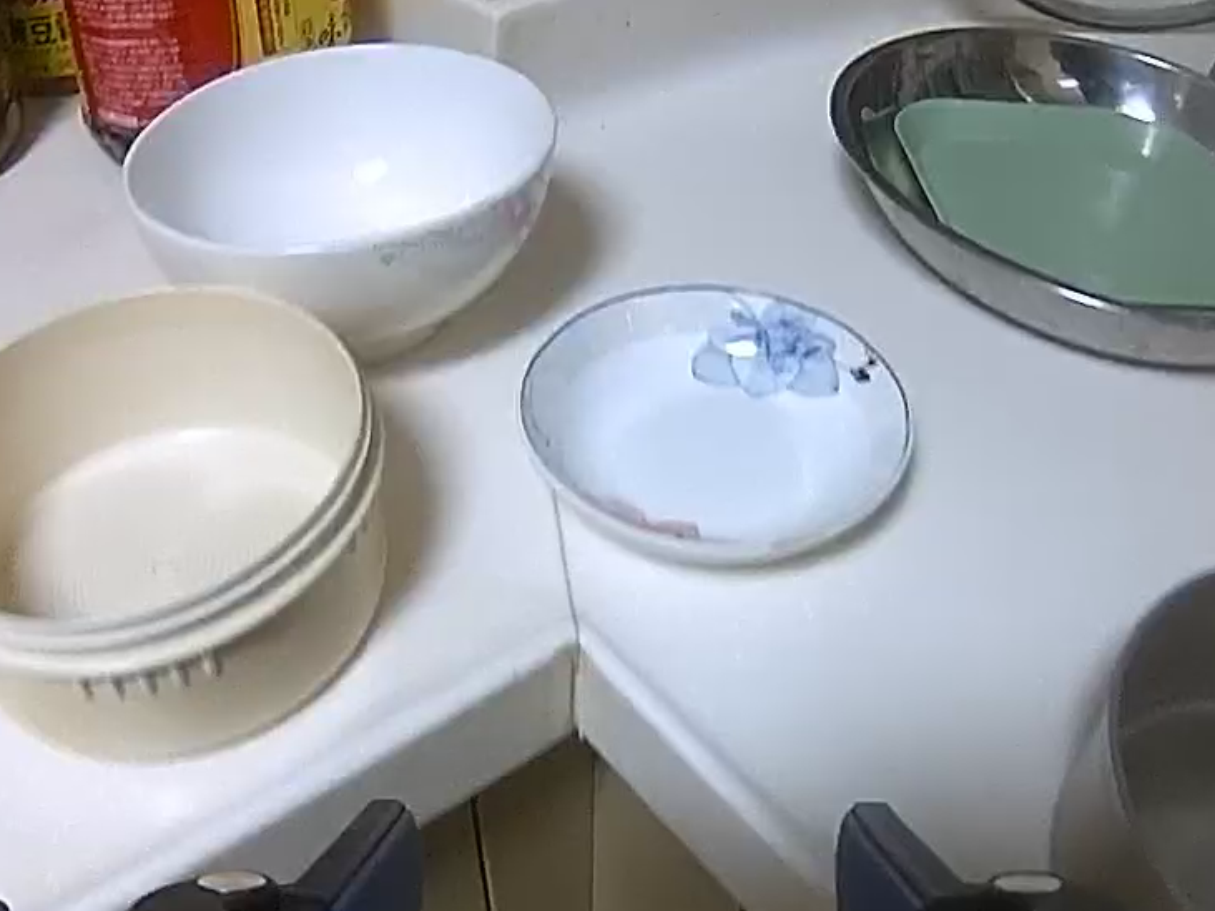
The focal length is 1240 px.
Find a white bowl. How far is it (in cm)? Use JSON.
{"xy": [341, 182], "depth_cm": 38.1}
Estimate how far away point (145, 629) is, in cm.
23.2
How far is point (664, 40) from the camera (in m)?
0.47
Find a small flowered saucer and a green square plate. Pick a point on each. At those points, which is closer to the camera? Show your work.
Small flowered saucer: pixel (715, 423), depth ≈ 34.5 cm
Green square plate: pixel (1102, 206), depth ≈ 43.7 cm
Compare the depths: 34.5 < 43.7
Answer: small flowered saucer
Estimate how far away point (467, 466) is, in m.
0.33
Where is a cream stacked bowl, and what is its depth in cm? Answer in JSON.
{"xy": [147, 522], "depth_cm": 31.6}
